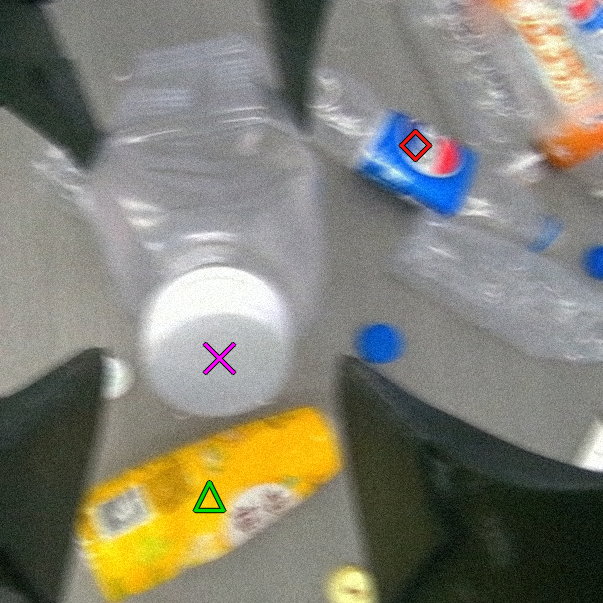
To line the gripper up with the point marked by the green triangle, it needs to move 9 mm left.
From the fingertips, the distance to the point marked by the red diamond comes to 314 mm.
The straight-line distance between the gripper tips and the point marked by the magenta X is 6 mm.
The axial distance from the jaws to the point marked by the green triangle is 38 mm.
